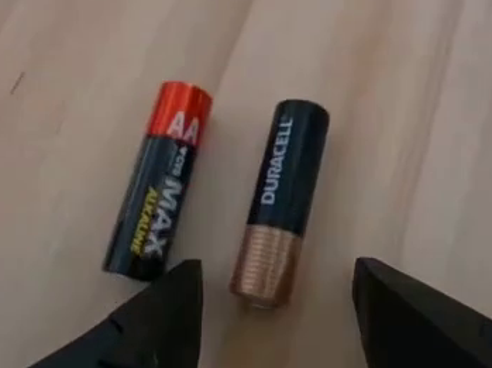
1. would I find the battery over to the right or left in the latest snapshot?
Left
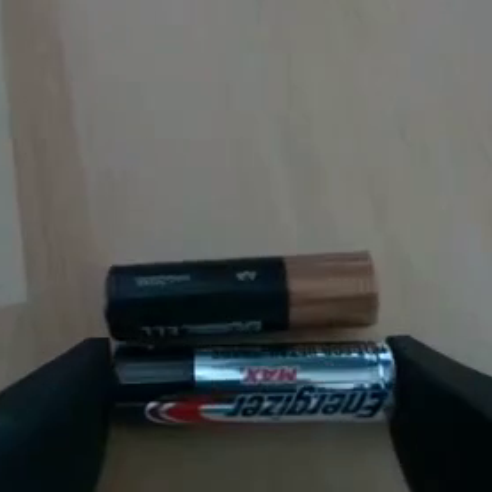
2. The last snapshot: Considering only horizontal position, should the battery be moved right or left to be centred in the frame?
Left
